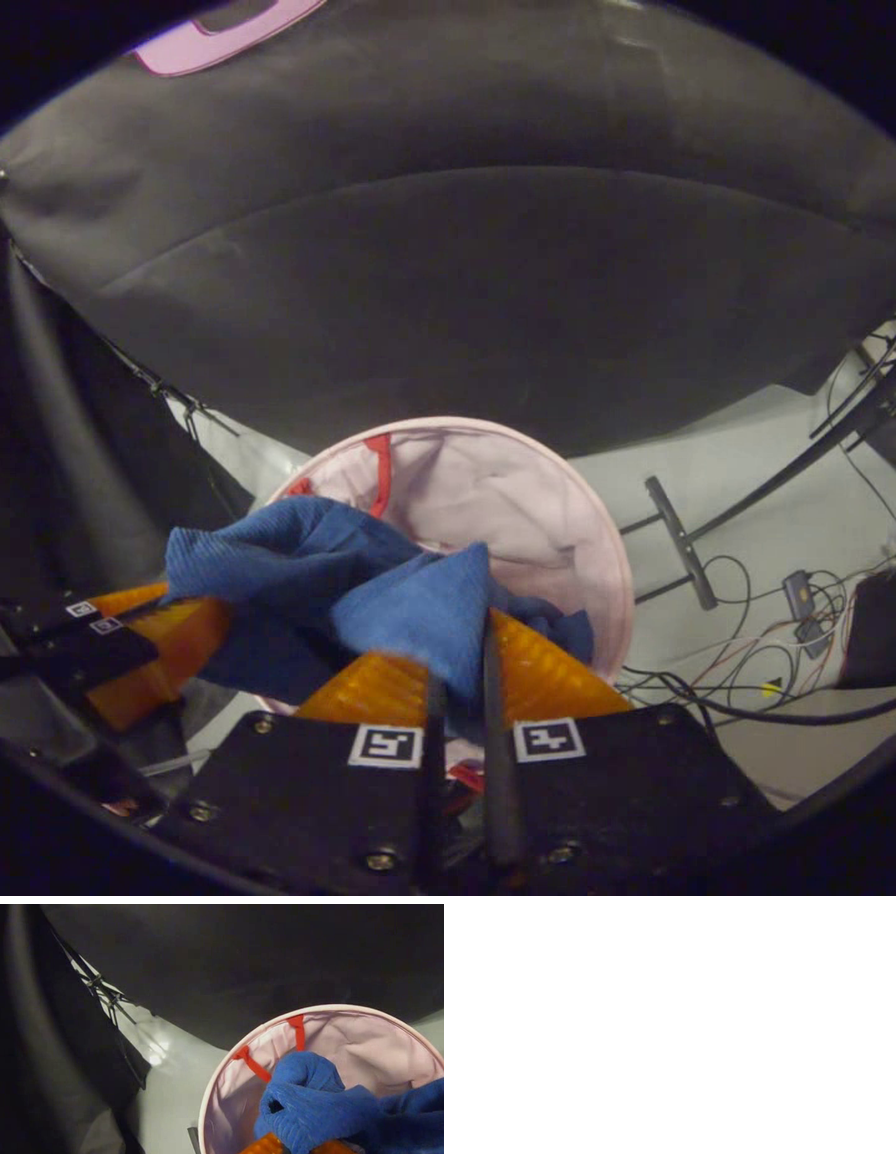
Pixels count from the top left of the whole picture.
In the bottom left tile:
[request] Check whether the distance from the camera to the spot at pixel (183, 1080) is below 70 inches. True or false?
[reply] True.
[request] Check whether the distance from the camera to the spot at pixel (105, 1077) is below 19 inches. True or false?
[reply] False.
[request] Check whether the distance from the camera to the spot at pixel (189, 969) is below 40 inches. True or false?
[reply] True.
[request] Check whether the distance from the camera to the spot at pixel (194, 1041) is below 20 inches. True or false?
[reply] False.
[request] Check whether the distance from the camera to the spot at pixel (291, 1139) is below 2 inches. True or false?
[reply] False.
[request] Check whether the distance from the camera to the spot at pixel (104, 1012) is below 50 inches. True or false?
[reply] True.
